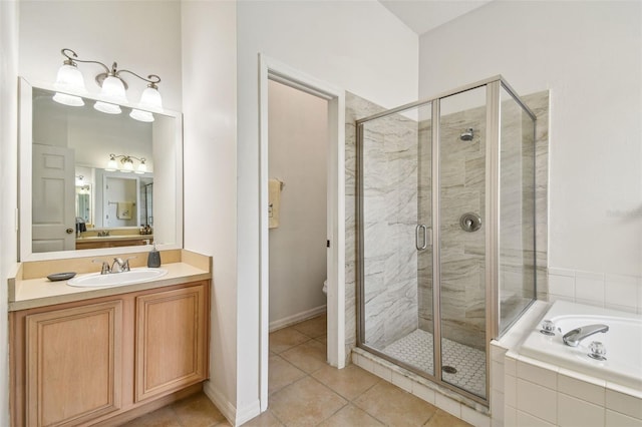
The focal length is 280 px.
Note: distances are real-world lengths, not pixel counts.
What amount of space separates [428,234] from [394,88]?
1.41m

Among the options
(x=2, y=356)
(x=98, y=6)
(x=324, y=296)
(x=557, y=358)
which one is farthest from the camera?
(x=324, y=296)

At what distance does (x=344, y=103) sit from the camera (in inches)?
86.1

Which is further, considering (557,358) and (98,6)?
(98,6)

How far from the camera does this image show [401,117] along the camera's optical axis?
91.9 inches

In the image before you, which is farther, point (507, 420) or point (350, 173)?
point (350, 173)

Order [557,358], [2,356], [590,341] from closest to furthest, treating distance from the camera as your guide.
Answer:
[2,356] → [557,358] → [590,341]

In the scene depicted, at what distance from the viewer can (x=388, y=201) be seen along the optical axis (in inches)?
96.1

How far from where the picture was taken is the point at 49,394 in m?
1.36

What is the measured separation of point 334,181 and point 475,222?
1.04 m

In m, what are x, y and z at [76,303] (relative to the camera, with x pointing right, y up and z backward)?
(-1.23, -0.45, -1.42)

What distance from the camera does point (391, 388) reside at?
1.93 metres

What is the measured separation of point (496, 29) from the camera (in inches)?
95.5

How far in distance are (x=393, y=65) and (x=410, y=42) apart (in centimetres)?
45

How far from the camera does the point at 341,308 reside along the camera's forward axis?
2.18m

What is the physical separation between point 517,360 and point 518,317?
0.59 metres

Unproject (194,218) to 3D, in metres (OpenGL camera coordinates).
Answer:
(-0.92, -0.03, -2.05)

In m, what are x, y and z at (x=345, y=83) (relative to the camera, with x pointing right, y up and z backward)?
(0.19, 1.01, -2.21)

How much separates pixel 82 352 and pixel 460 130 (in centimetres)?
267

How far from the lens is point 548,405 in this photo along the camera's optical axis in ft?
4.03

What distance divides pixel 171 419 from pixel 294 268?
1.66 metres

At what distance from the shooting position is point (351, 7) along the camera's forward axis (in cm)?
226

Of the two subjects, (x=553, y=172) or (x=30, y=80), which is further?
(x=553, y=172)
